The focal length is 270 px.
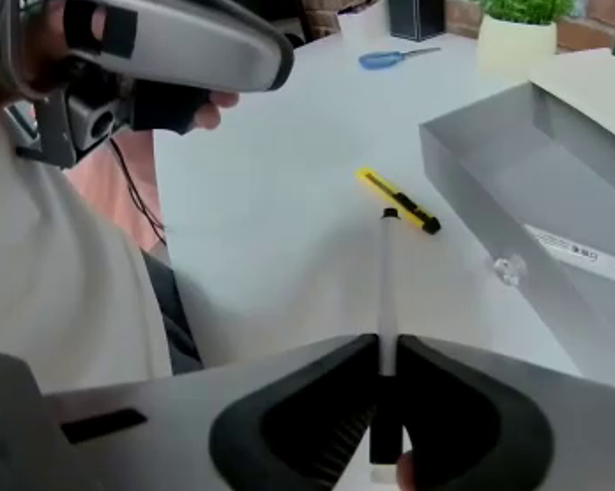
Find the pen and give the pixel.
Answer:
(387, 290)

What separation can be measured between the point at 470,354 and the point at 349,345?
4.6 cm

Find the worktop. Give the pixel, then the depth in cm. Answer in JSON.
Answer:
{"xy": [267, 237], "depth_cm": 24.6}

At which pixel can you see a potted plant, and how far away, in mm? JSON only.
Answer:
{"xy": [520, 27], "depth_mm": 201}

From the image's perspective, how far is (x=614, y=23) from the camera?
0.418 ft

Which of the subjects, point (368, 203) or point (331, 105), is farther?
point (331, 105)

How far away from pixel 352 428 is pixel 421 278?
11.2cm

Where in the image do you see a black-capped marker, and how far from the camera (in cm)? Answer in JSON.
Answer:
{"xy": [599, 260], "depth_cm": 10.3}

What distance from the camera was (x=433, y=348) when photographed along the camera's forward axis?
0.293 ft

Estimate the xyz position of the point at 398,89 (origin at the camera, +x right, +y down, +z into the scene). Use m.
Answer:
(0.116, -0.217, 0.314)

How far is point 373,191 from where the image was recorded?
0.753ft

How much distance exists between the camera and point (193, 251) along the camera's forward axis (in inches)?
10.74

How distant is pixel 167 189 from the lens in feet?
1.180

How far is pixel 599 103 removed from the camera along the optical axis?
10.2cm

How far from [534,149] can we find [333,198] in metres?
0.198

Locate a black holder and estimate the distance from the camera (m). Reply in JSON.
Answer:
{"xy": [414, 4], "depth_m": 0.341}

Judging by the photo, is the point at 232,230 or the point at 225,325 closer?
the point at 225,325

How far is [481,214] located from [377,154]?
0.455 feet

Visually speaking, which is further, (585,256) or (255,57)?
(585,256)

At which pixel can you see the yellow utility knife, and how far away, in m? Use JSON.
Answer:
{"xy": [403, 200], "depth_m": 0.201}

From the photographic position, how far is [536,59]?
21.7 centimetres

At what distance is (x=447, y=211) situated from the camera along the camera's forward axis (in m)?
0.190

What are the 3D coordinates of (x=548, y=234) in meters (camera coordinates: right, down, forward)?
(0.156, -0.003, 0.129)
